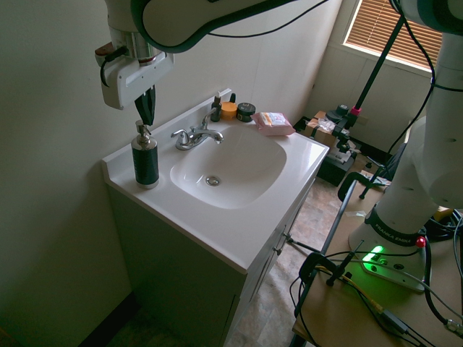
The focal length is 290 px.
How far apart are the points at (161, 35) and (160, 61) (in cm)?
21.4
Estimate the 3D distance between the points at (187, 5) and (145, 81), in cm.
23.0
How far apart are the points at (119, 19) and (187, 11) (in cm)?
16.1
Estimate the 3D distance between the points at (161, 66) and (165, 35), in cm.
22.3
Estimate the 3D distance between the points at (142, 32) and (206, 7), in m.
0.099
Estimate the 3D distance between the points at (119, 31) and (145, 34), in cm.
11.9
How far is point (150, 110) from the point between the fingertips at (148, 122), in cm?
3.9
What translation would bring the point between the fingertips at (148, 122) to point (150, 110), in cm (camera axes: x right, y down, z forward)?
1.3, -2.2, -3.3
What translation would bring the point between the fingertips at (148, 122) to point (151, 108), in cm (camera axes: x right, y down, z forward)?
1.5, -2.6, -2.9
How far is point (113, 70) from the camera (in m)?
0.490
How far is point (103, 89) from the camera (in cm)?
51.2
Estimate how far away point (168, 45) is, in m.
0.410
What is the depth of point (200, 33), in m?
0.405
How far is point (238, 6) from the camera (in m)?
0.384
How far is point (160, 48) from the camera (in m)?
0.417
